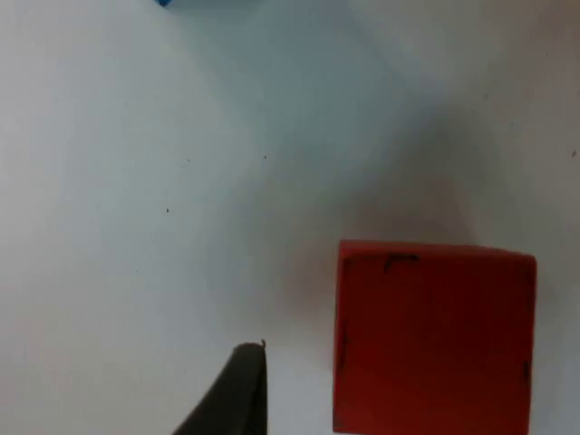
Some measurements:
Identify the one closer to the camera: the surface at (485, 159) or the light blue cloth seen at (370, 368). Not in view.
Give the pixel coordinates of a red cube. (434, 335)
